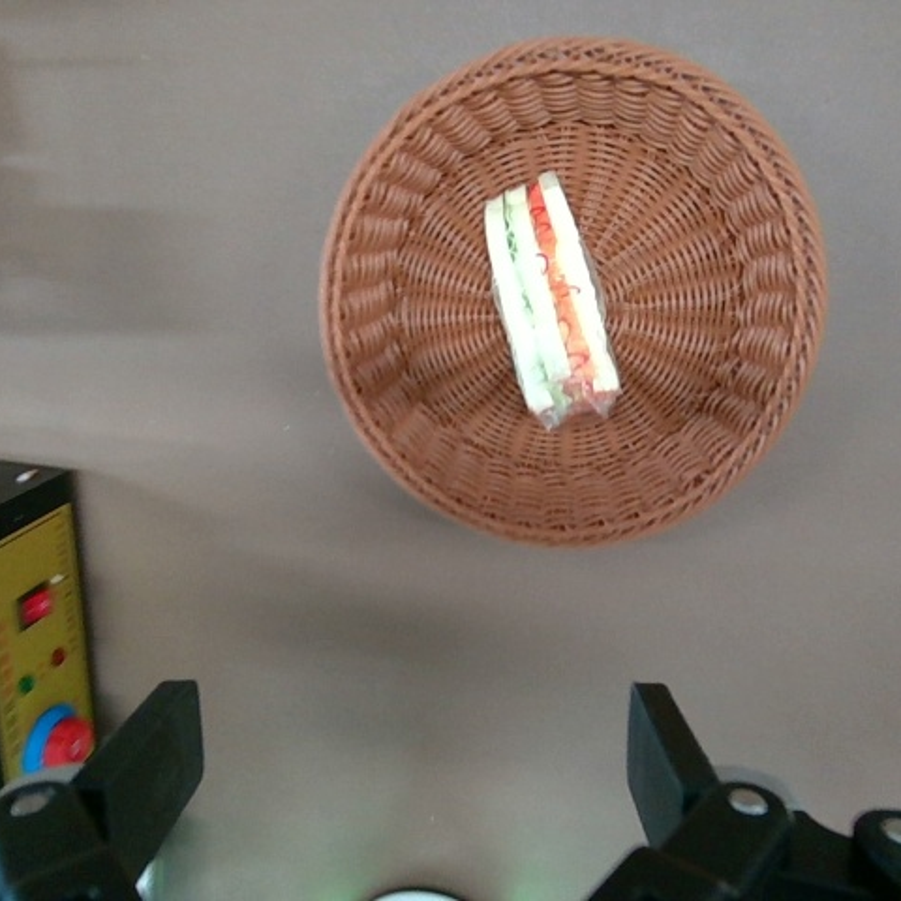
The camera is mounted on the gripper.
Quick check: width of the round reddish-brown wicker basket seen at (412, 468)?
about 29.0 cm

Give the 3D distance separating the round reddish-brown wicker basket seen at (412, 468) and the black appliance seen at (0, 618).
about 30.0 cm

